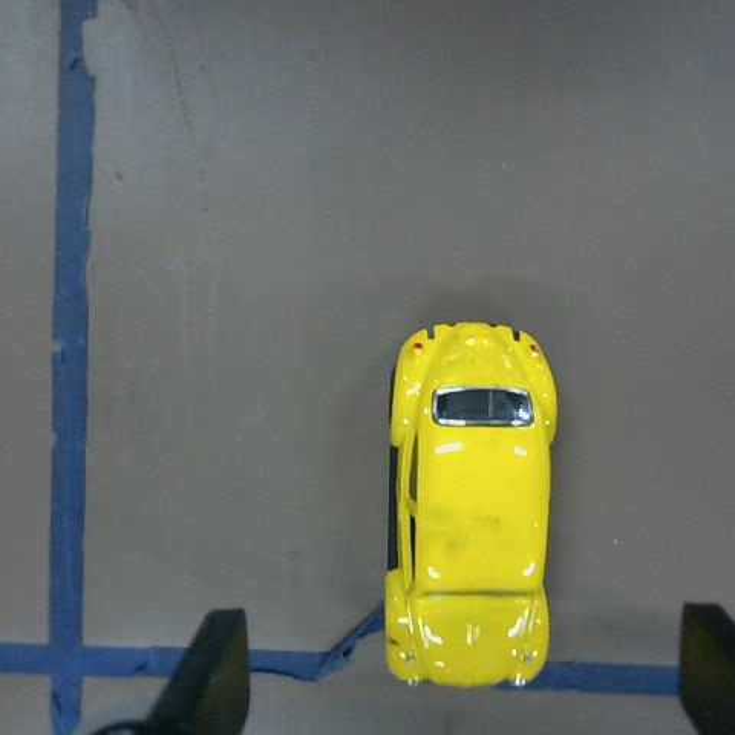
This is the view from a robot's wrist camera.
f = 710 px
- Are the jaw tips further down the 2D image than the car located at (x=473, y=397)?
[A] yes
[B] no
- A
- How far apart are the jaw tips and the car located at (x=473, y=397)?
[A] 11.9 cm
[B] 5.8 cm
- B
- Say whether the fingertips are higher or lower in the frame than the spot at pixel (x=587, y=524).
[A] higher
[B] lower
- B
